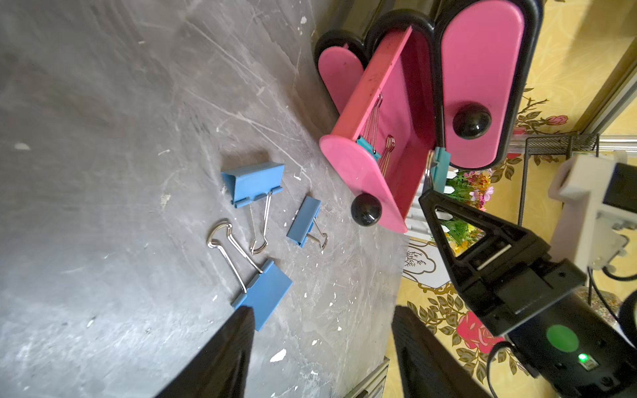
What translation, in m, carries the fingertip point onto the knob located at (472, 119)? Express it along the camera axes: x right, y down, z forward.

(0.145, -0.116, 0.115)

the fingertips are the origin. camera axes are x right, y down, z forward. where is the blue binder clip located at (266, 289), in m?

(-0.051, 0.035, 0.116)

